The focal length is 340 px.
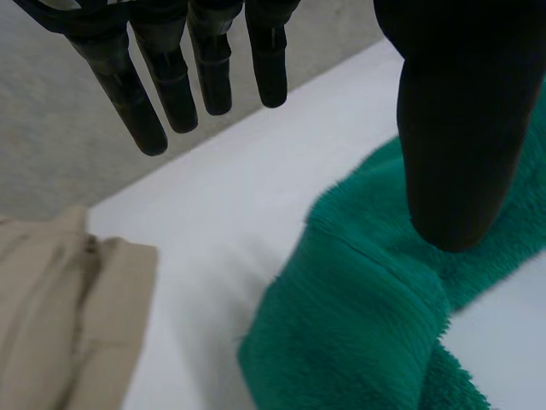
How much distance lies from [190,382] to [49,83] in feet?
1.851

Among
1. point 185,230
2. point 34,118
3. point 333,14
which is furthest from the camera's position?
point 333,14

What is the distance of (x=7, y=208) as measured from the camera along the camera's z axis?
571mm

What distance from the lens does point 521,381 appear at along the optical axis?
157mm

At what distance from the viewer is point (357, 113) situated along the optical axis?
1.593 feet

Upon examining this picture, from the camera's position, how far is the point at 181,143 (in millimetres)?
688

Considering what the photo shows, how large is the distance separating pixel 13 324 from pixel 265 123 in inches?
19.76

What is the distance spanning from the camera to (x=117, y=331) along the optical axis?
253 mm

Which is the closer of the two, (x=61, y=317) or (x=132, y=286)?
(x=61, y=317)

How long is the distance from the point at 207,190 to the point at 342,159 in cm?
19.1

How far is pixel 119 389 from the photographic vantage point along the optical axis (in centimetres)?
22.6

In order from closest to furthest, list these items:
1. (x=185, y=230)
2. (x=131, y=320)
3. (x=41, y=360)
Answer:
(x=41, y=360)
(x=131, y=320)
(x=185, y=230)

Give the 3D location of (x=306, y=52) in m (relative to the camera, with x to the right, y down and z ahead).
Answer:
(0.076, -0.358, 0.770)

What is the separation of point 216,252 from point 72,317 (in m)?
0.131

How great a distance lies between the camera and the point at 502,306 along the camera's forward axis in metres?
0.188

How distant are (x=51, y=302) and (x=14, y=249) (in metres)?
0.092

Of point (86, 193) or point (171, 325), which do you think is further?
point (86, 193)

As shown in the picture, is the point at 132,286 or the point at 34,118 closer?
the point at 132,286

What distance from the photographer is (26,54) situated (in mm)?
527

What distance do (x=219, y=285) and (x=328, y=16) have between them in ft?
2.377

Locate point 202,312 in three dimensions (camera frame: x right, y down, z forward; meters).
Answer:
(-0.057, 0.083, 0.268)

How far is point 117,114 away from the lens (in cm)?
61.5

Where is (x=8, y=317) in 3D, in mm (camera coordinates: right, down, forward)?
(-176, 73, 221)
